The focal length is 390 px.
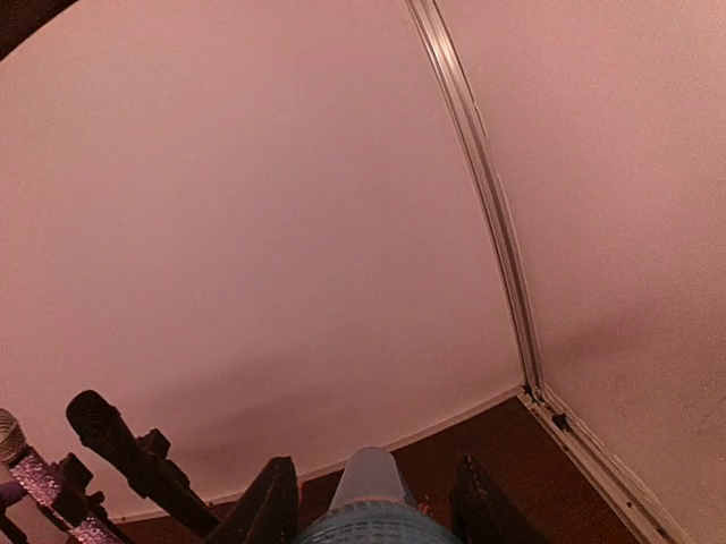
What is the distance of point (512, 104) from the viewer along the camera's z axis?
442 mm

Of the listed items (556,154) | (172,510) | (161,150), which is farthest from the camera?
(161,150)

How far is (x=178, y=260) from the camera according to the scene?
1.778ft

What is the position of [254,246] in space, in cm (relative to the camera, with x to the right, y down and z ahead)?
(-16.9, -3.4, 55.3)

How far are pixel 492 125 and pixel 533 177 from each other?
0.348 feet

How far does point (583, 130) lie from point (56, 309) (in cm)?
82.8

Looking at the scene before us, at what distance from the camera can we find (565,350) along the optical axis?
0.544m

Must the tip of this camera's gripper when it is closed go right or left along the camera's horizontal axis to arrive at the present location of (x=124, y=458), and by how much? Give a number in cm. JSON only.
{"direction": "left", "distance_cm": 22.6}

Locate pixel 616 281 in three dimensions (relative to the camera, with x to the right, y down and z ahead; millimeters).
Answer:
(276, 13, 368)

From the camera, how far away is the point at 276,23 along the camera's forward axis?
1.540ft

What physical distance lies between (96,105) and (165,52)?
137 mm

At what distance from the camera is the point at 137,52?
17.62 inches

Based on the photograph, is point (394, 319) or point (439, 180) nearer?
point (439, 180)

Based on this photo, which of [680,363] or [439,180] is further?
[439,180]

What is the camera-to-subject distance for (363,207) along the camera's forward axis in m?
0.560

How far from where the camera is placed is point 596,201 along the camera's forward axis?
35.8 centimetres

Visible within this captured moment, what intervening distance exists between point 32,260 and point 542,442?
919 millimetres

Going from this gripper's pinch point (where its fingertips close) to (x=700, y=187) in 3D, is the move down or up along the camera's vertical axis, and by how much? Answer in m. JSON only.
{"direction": "up", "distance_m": 0.116}

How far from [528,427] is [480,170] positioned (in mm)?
429

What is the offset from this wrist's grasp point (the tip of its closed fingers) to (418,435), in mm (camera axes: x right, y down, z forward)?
(89, 253, 572)

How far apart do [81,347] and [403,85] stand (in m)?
0.704

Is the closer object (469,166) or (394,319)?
(469,166)

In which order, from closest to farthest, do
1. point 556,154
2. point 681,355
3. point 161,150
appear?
point 681,355
point 556,154
point 161,150

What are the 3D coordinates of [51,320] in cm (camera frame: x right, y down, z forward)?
(-57.6, 9.2, 53.1)

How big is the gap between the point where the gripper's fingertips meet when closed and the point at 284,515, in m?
0.027

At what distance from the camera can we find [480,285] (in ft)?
2.025

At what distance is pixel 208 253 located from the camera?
1.792ft
